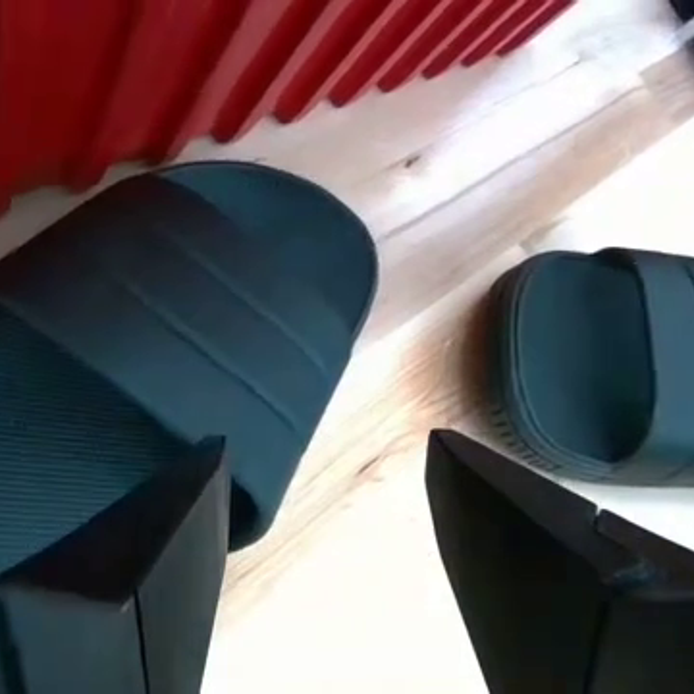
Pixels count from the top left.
Relative move from jaws to the slide at (x=120, y=367)?
Answer:
4.7 centimeters to the left, 0.2 centimeters up and 4.0 centimeters forward, gripper frame.
